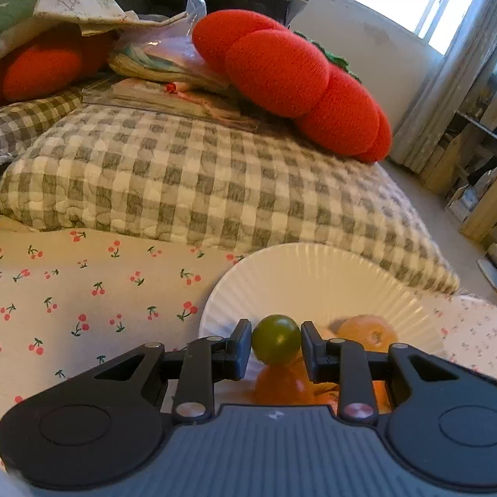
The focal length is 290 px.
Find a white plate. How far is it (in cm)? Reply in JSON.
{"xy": [325, 285], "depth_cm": 24.5}
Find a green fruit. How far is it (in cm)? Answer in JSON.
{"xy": [276, 337], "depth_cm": 14.4}
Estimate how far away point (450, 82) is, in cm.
150.7
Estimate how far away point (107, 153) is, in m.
0.21
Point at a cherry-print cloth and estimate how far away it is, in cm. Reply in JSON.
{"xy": [68, 301], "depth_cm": 17.8}
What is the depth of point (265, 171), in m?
0.28
